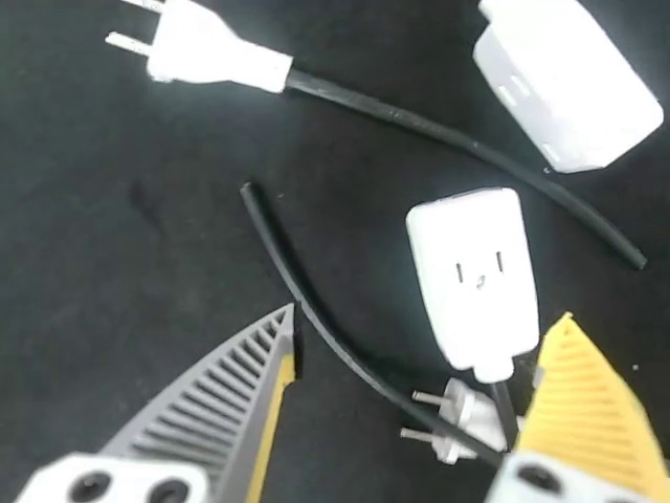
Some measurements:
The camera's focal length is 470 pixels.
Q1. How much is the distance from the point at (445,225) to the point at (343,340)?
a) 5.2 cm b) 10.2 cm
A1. a) 5.2 cm

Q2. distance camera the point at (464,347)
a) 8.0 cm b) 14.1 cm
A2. b) 14.1 cm

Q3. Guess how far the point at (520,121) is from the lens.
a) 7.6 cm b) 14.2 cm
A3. b) 14.2 cm

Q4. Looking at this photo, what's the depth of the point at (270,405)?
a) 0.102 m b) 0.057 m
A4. a) 0.102 m

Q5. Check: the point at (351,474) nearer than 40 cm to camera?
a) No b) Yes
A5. b) Yes

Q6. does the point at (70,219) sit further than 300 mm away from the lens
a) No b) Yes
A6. a) No

